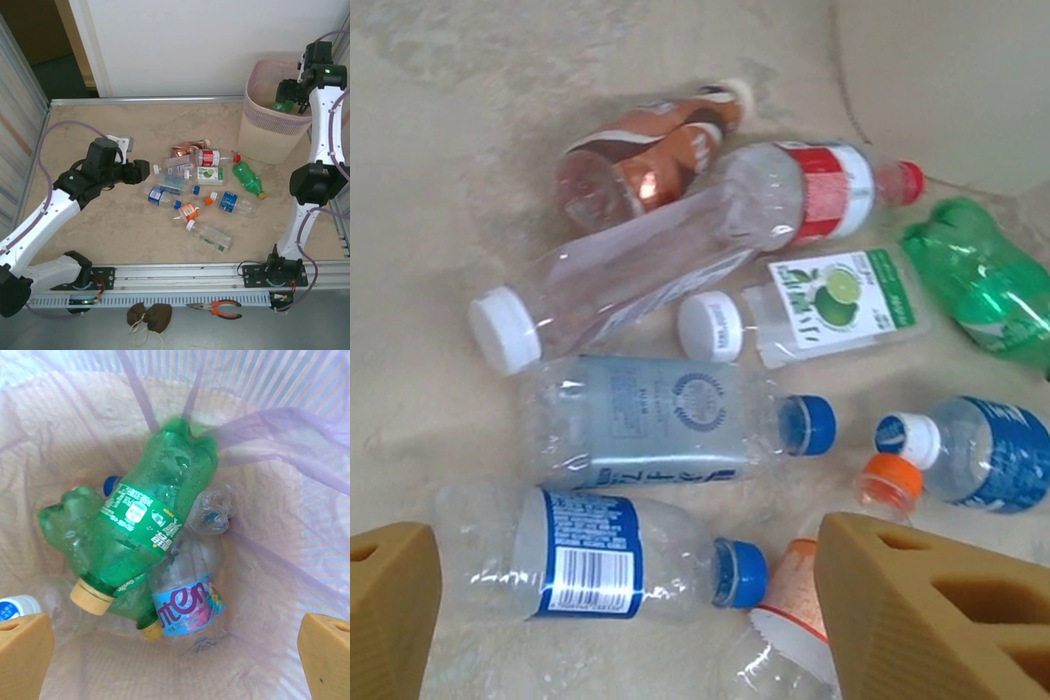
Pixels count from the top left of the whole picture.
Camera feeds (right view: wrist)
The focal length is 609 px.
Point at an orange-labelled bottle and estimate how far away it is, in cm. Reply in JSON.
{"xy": [792, 607], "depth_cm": 27.5}
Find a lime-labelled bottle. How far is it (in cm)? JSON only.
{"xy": [819, 299], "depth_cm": 34.6}
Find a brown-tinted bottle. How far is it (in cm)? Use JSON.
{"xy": [647, 164], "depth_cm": 31.3}
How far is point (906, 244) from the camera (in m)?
0.415
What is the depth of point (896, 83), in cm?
43.3
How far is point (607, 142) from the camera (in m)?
0.308
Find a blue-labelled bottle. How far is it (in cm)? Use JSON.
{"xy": [593, 541], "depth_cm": 24.6}
